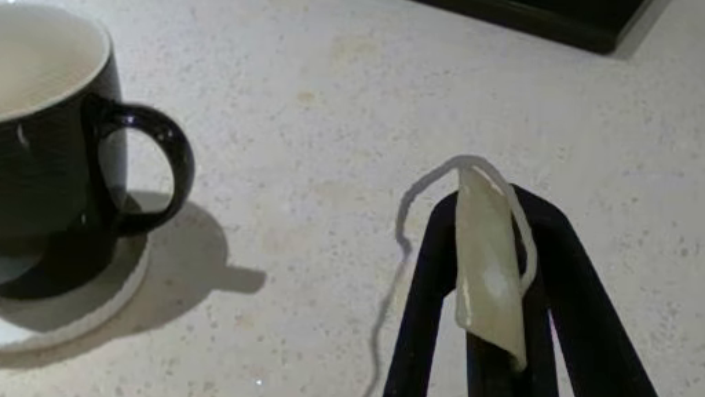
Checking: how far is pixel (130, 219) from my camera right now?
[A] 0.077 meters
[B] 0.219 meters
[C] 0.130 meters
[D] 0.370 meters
D
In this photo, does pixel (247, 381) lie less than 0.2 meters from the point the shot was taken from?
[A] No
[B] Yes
A
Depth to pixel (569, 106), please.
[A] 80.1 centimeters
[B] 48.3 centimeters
B
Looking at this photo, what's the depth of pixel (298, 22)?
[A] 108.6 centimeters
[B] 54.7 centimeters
B
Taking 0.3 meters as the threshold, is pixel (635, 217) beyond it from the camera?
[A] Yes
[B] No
A
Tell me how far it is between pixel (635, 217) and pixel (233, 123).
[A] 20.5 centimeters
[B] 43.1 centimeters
A
